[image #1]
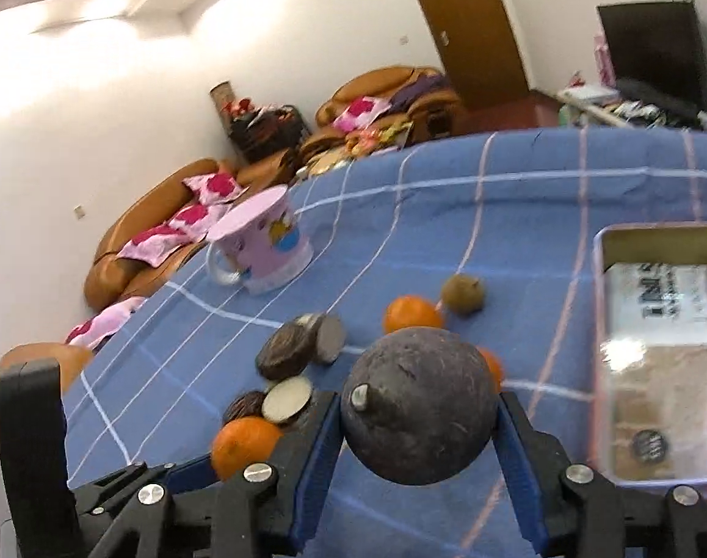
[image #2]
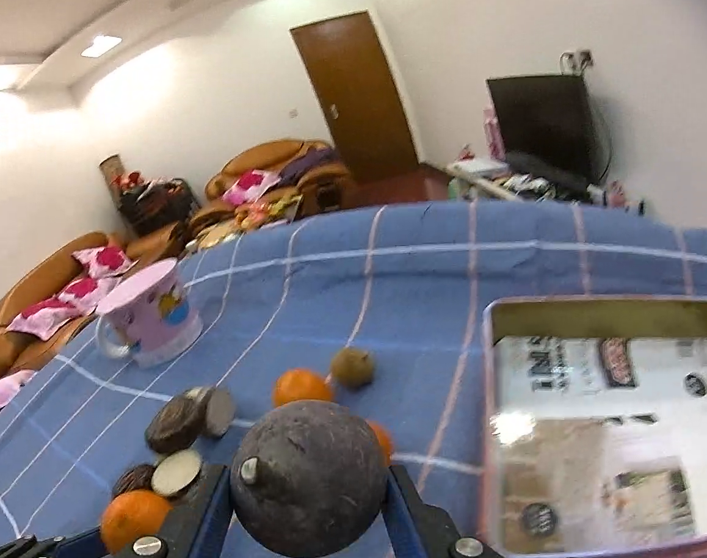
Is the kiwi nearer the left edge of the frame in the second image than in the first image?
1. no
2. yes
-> 2
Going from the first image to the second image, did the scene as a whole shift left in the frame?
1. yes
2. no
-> 1
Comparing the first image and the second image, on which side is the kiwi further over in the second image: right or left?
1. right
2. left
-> 2
